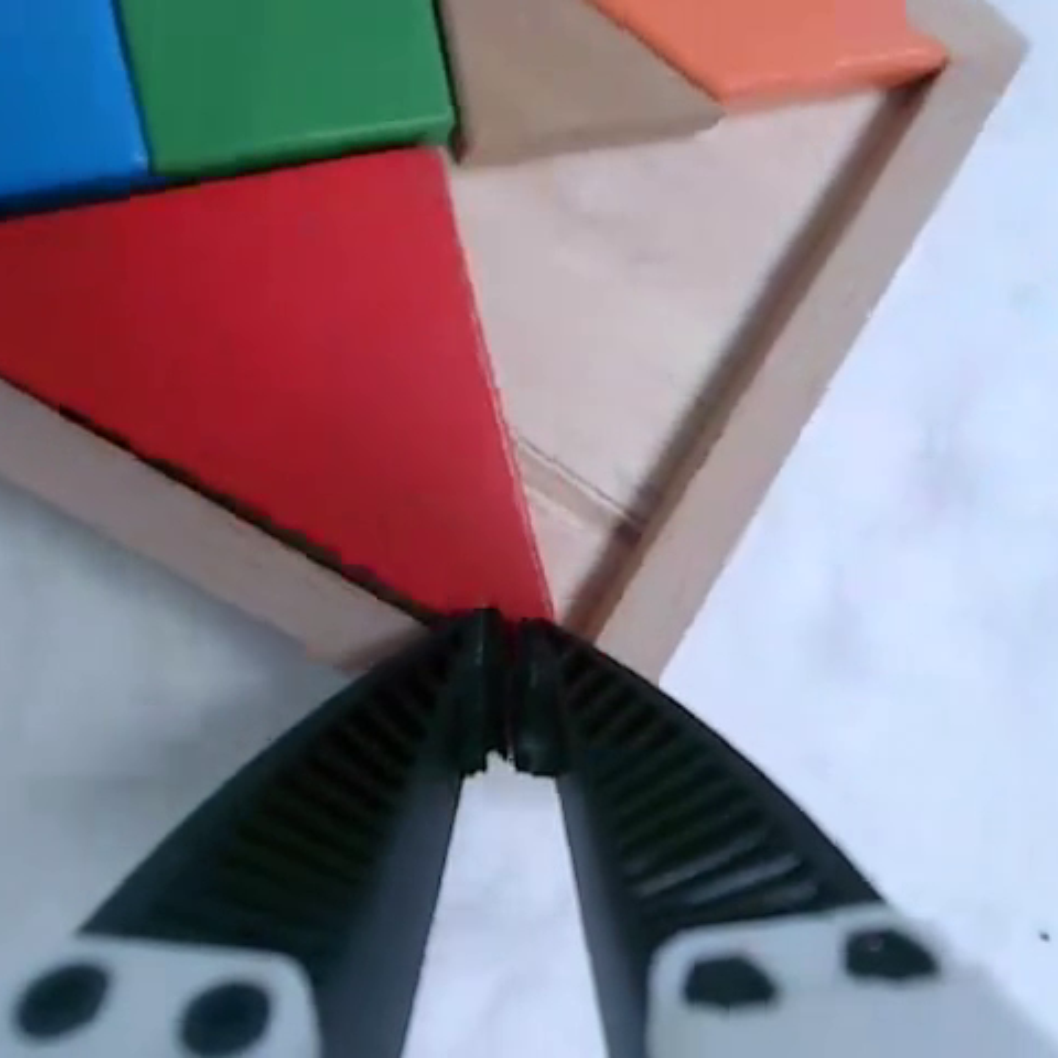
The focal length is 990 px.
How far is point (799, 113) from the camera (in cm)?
15.4
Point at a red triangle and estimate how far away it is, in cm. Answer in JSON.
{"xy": [272, 331], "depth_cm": 12.8}
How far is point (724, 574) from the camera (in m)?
0.149
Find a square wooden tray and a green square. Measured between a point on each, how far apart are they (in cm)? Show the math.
Square wooden tray: at (677, 292), depth ≈ 14.9 cm
Green square: at (247, 82), depth ≈ 12.9 cm
Offset across the image ≈ 6.2 cm
Depth offset = 14.9 - 12.9 = 2.0 cm
Total distance = sqrt(offset across the image^2 + depth offset^2) = sqrt(6.2^2 + 2.0^2) = 6.5 cm
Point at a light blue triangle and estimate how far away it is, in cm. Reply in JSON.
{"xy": [16, 115], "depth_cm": 12.3}
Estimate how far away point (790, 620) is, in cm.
15.2
